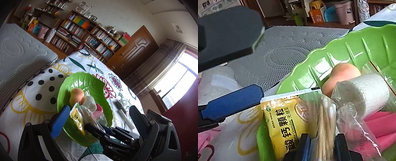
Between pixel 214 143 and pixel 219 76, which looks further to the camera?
pixel 219 76

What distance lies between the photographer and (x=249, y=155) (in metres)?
0.185

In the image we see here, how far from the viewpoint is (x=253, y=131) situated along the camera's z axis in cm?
21.5

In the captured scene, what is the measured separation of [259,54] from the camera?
55.47 inches

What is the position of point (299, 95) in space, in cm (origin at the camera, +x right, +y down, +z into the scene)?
(0.3, 1.3, 14.9)

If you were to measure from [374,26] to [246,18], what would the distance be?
315 millimetres

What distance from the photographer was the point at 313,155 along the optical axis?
9.9cm

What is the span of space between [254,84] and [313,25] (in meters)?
2.731

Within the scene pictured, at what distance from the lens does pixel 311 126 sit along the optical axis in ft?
0.407

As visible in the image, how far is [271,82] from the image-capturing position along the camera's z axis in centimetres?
92.8

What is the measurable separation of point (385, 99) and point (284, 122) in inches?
3.46

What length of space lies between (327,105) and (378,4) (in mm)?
2124

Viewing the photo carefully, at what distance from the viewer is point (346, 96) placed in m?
0.130

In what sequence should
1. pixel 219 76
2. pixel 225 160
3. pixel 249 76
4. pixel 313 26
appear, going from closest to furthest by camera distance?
pixel 225 160 < pixel 219 76 < pixel 249 76 < pixel 313 26

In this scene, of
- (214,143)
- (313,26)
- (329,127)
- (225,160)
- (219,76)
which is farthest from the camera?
(313,26)

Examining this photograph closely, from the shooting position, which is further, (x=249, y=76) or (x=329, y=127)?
(x=249, y=76)

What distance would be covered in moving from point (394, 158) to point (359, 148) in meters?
0.032

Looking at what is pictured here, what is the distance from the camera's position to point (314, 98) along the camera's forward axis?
0.446 ft

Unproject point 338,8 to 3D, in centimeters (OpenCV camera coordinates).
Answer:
(56.4, -104.3, 218.2)

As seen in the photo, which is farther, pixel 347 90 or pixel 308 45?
pixel 308 45

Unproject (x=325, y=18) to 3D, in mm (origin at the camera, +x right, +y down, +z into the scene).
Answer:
(441, -1046, 2603)

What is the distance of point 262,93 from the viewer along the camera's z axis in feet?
0.484

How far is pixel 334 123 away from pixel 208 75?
1.006 m
